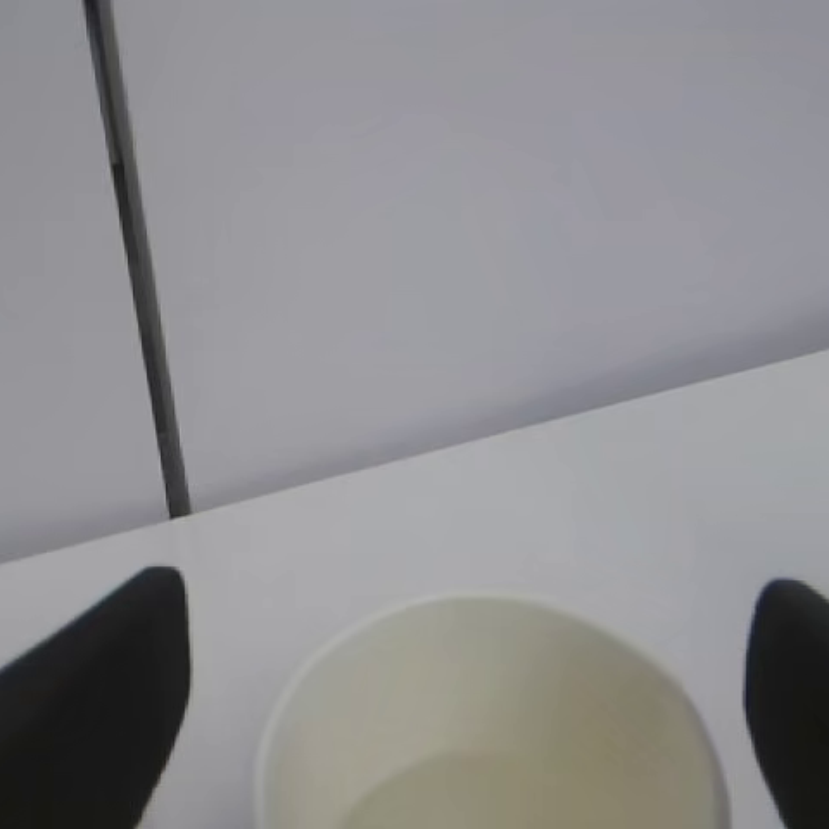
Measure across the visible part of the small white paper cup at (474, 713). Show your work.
Real span ≈ 7.1 cm
Opposite edges: (277, 713), (696, 713)
Span in the image = 696 - 277 = 419 px
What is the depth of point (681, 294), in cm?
43.2
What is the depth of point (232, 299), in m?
0.319
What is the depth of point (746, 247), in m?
0.439
